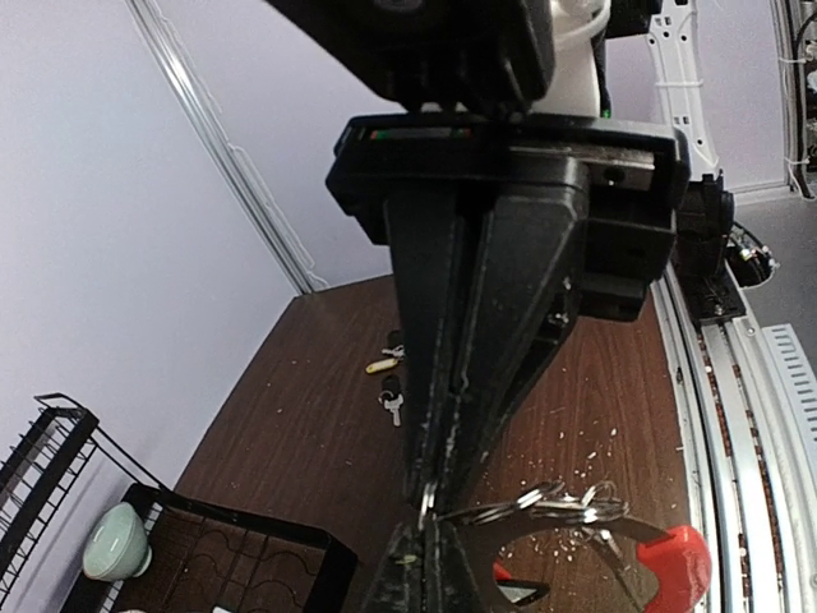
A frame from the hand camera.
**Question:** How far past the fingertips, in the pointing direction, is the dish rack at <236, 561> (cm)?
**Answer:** about 18.6 cm

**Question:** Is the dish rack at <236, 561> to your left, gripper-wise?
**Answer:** yes

